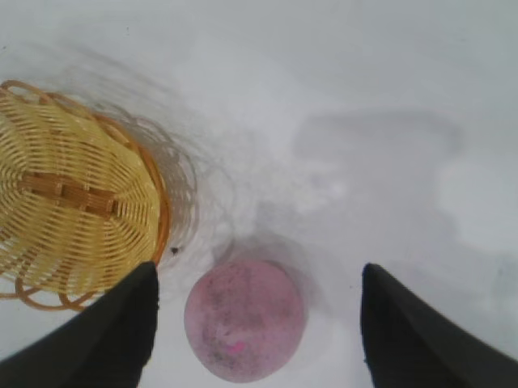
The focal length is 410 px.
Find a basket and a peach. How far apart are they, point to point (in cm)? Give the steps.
Basket: at (77, 203), depth: about 26.3 cm
Peach: at (244, 319), depth: about 19.9 cm
Offset in the image plane: about 12.0 cm
Depth offset = 26.3 - 19.9 = 6.4 cm
Straight-line distance = sqrt(offset in the image plane^2 + depth offset^2) = sqrt(12.0^2 + 6.4^2) = 13.6 cm
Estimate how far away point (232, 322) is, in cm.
19.8
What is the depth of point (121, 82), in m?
0.265
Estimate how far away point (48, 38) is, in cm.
27.9
